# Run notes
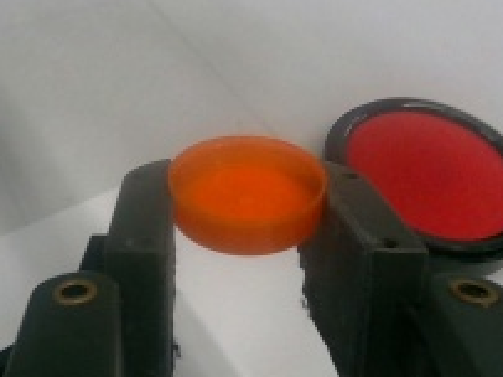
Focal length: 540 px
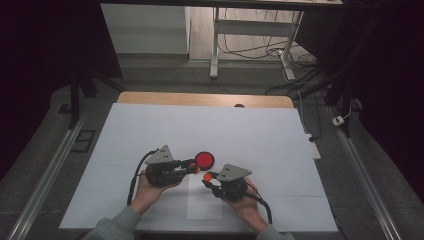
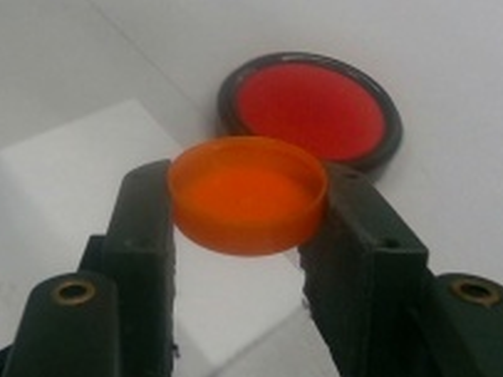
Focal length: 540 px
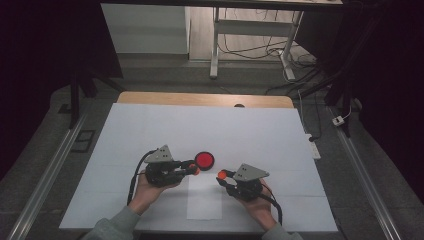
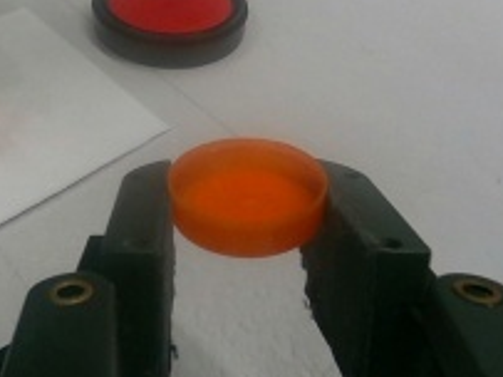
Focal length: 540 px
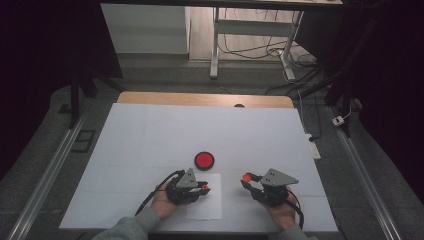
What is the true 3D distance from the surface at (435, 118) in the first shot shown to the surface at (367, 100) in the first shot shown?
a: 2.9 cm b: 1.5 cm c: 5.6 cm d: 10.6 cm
a: 2.9 cm
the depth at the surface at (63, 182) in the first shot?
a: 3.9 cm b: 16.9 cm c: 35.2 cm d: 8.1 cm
b: 16.9 cm
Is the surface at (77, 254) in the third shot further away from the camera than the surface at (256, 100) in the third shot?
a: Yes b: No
b: No
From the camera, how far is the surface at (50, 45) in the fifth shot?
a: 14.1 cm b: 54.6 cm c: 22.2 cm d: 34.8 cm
c: 22.2 cm
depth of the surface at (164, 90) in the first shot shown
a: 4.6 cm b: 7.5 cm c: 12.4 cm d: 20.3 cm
d: 20.3 cm
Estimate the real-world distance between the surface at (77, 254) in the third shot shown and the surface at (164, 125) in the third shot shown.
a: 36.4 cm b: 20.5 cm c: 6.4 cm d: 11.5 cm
c: 6.4 cm
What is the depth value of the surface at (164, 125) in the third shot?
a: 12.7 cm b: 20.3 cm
b: 20.3 cm
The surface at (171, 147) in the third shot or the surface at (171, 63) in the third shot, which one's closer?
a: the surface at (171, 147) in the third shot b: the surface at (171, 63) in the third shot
a: the surface at (171, 147) in the third shot
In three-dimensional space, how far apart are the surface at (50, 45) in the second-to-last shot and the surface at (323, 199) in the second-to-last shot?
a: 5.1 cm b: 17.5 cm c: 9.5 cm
b: 17.5 cm
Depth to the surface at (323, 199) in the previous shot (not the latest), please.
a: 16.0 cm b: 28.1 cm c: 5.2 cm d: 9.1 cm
d: 9.1 cm
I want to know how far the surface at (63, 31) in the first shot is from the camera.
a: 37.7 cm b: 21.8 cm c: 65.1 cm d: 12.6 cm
b: 21.8 cm
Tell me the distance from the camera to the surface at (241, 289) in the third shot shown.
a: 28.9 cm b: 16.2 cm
b: 16.2 cm
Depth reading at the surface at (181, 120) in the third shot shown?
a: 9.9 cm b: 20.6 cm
b: 20.6 cm
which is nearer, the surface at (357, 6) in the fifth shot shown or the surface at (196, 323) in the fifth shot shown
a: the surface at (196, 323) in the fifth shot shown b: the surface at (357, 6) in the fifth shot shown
a: the surface at (196, 323) in the fifth shot shown
